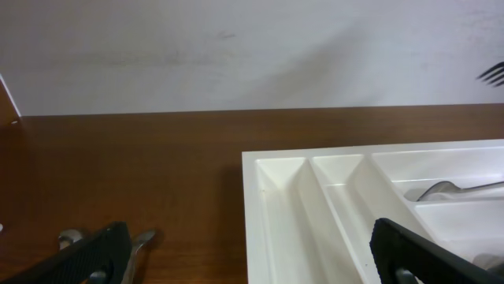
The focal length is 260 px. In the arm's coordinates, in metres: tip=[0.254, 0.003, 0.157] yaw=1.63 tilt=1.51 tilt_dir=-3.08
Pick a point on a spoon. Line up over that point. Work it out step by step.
Spoon: pixel (445, 186)
Going straight down, the gripper lands: below the image
Gap right in the image: about 0.270 m
Gap up in the image: about 0.217 m
Image right, in the arm's axes = (cos(yaw), sin(yaw)) = (cos(1.63), sin(1.63)) = (-0.059, 0.998)
Image up, in the arm's axes = (-sin(yaw), cos(yaw)) = (-0.998, -0.059)
Move = gap right * image right + gap up * image up = 0.270 * (-0.059, 0.998) + 0.217 * (-0.998, -0.059) = (-0.232, 0.257) m
New position = tip + move = (0.254, 0.003) + (-0.232, 0.257) = (0.022, 0.260) m
Distance to move = sqrt((-0.232)^2 + 0.257^2) = 0.346 m
Lined up already (within 0.02 m)? 0.346 >= 0.02, so no
